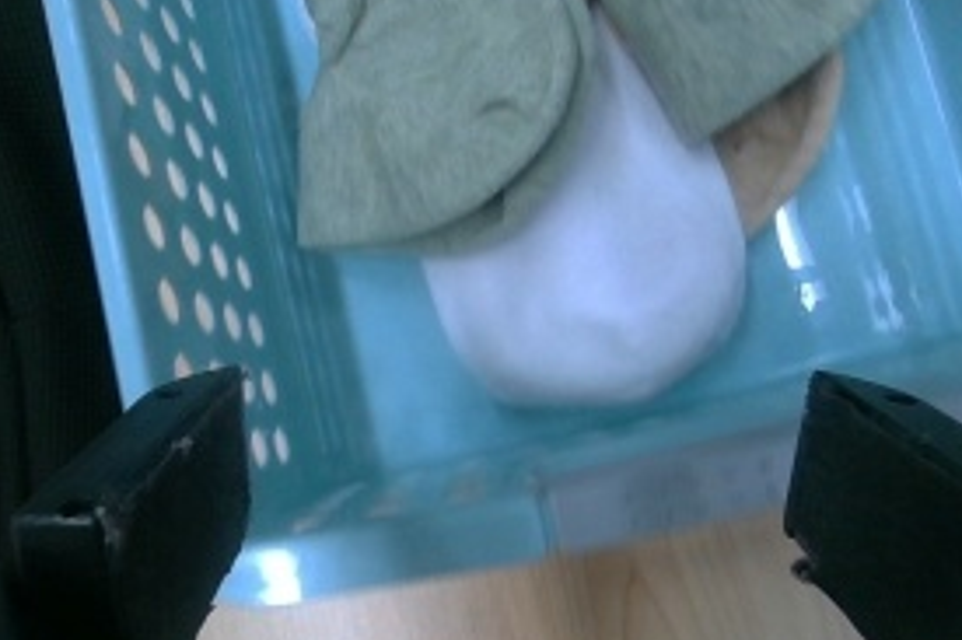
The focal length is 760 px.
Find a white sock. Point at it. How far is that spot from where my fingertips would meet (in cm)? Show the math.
Where the fingertips would meet: pixel (503, 425), depth ≈ 11.2 cm
White sock: pixel (585, 306), depth ≈ 18.5 cm
Ahead = object depth − fingertip depth = 18.5 − 11.2 = 7.3 cm
Right of the fingertips ≈ 2.6 cm
Down from the fingertips ≈ -2.5 cm
Total distance = √(ahead² + right² + down²) = √(7.3² + 2.6² + (-2.5)²) = 8.1 cm
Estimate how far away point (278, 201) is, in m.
0.216
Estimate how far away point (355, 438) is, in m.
0.210
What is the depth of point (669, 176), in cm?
18.9
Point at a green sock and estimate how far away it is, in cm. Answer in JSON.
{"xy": [435, 110], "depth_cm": 17.3}
